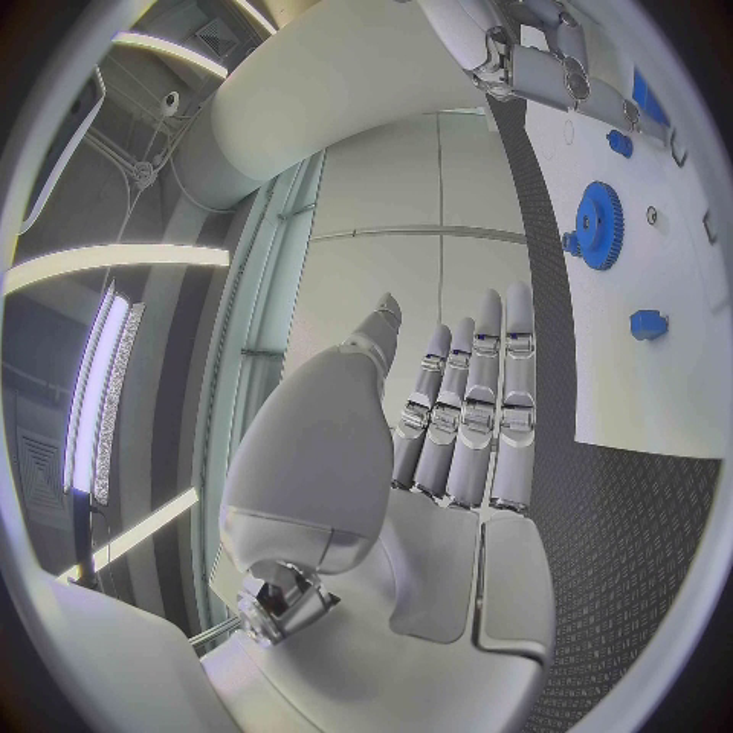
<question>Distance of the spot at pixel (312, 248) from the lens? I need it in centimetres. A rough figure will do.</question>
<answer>120 cm</answer>
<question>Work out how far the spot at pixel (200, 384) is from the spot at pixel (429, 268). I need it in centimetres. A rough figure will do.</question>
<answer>171 cm</answer>
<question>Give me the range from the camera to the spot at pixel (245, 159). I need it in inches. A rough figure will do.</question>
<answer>42 in</answer>
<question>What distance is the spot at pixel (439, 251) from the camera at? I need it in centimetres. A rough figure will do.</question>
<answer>89 cm</answer>
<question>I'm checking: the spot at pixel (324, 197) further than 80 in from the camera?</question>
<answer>nope</answer>
